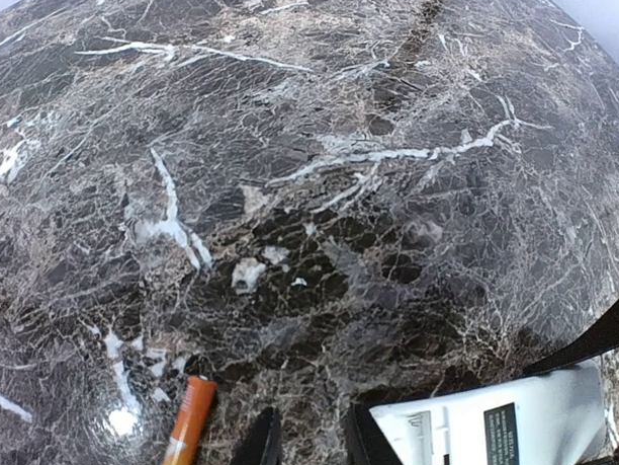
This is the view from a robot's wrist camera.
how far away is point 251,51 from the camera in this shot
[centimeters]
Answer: From the viewpoint of this photo, point 251,51 is 20.2 centimeters away.
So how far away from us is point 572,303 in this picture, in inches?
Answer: The camera sees point 572,303 at a depth of 6.4 inches.
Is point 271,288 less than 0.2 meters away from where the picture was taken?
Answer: yes
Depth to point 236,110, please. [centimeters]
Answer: Point 236,110 sits 18.0 centimeters from the camera.
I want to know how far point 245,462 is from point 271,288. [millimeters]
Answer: As the crow flies, point 245,462 to point 271,288 is 86 millimeters.
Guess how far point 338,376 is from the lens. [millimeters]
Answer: Relative to the camera, point 338,376 sits at a depth of 134 millimeters.
